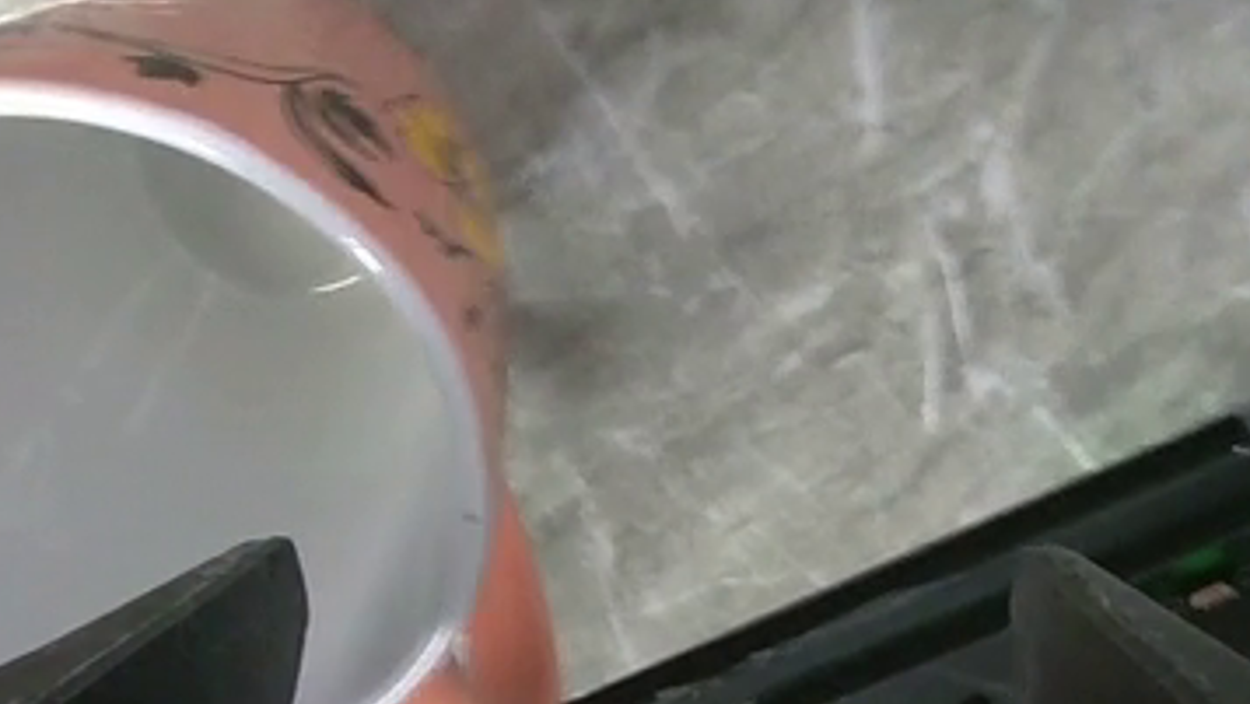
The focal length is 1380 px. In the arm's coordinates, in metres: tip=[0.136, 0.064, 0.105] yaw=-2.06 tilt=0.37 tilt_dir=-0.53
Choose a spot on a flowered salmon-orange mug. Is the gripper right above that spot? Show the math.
Flowered salmon-orange mug: pixel (117, 292)
Where the gripper would land: (665, 235)
Error right in the image ≈ -0.082 m
Error up in the image ≈ 0.005 m (measured parallel to the ground, though from here the point appears below the landing spot)
Image right, in the arm's axes = (cos(yaw), sin(yaw)) = (cos(-2.06), sin(-2.06)) = (-0.470, -0.883)
Image up, in the arm's axes = (-sin(yaw), cos(yaw)) = (0.883, -0.470)
Move = error right · image right + error up · image up = -0.082 · (-0.470, -0.883) + 0.005 · (0.883, -0.470) = (0.043, 0.070) m
New position = tip + move = (0.136, 0.064) + (0.043, 0.070) = (0.179, 0.134) m
Distance to move = √(0.043² + 0.070²) = 0.082 m
Lined up (within 0.02 m)? 0.082 ≥ 0.02, so no
